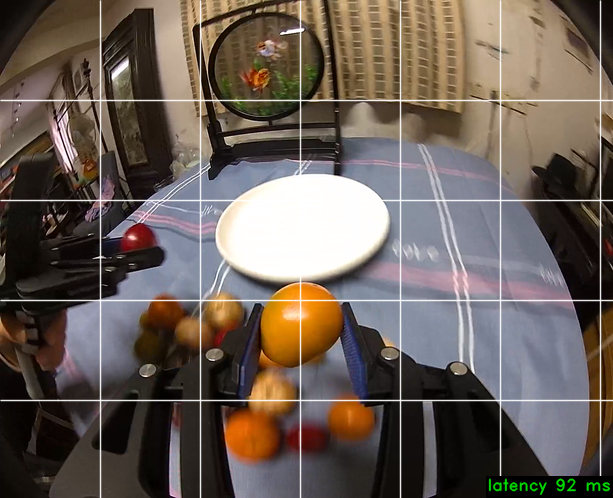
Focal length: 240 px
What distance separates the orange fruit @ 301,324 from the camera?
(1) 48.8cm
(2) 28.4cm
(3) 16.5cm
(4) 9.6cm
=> (4)
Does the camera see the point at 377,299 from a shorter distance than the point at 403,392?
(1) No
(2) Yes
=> (1)
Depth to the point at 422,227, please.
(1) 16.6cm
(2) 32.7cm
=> (2)
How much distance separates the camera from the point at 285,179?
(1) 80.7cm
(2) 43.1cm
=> (2)
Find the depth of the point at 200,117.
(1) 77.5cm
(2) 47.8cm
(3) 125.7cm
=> (3)
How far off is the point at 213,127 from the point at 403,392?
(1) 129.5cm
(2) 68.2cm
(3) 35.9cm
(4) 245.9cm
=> (2)
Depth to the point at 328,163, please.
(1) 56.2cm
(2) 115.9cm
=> (1)
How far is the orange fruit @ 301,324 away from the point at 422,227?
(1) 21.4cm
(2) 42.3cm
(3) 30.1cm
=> (3)
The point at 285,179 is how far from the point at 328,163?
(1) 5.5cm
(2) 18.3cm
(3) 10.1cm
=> (2)
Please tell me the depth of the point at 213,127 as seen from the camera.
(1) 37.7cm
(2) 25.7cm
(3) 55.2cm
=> (3)
